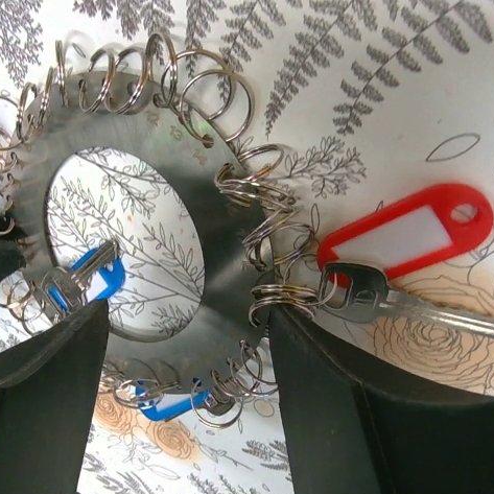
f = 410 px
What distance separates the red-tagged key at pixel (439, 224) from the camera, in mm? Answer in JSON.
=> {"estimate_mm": 115}
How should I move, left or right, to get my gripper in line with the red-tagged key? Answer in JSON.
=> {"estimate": "right"}
